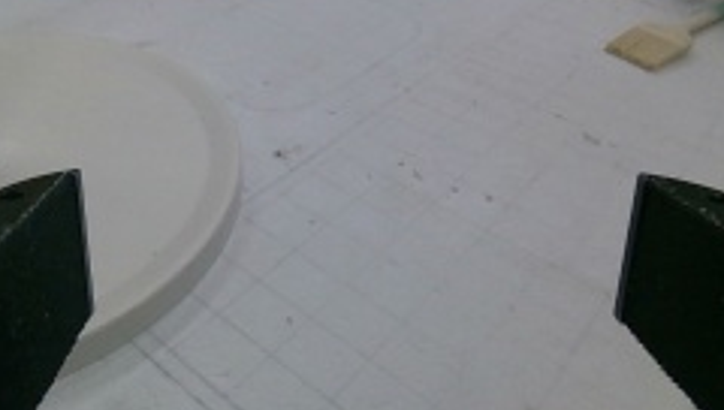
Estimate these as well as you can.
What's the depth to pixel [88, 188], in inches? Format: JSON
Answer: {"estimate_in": 9.1}
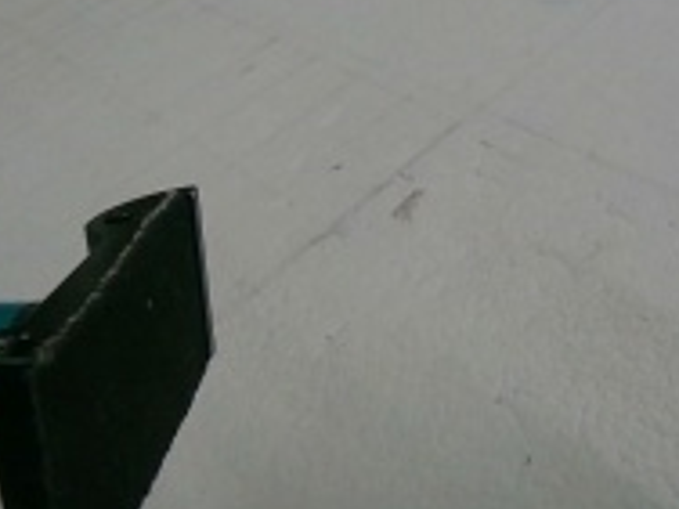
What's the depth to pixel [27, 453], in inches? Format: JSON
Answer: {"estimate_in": 2.7}
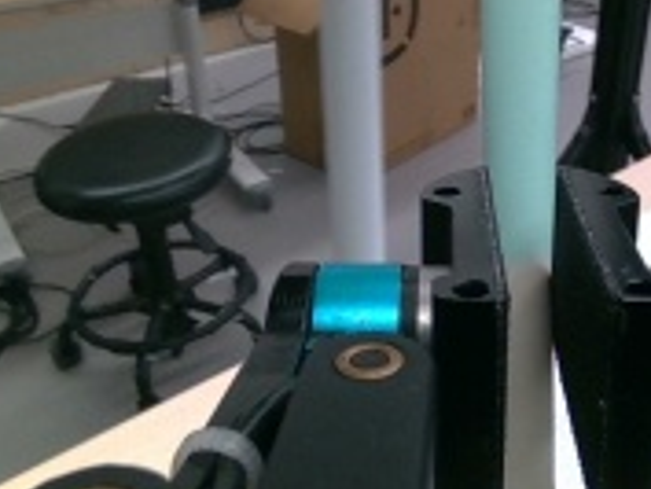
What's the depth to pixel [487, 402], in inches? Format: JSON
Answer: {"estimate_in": 3.1}
